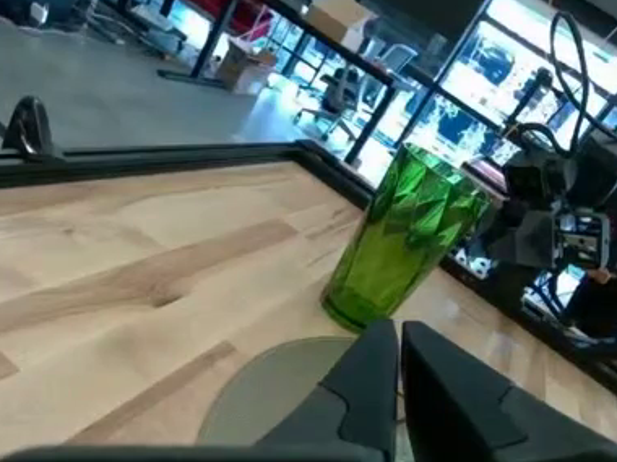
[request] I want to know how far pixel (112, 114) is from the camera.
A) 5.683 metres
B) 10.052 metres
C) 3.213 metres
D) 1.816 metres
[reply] C
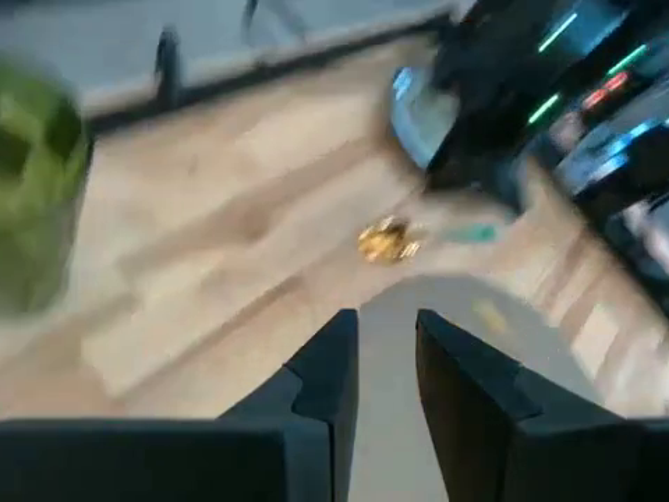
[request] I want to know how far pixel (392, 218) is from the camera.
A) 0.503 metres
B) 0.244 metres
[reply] A
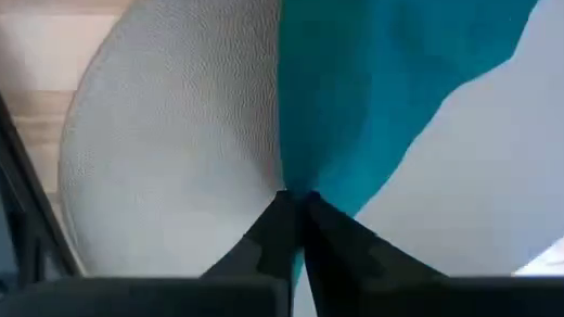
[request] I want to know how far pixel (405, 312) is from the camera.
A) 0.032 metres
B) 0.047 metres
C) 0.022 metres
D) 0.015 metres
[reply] B
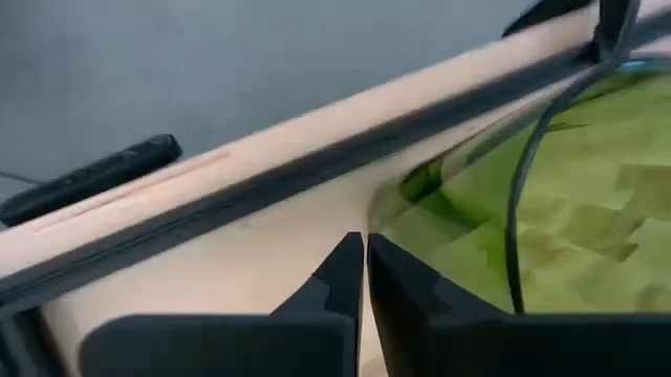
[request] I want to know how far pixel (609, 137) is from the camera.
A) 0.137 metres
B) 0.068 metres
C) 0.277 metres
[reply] C
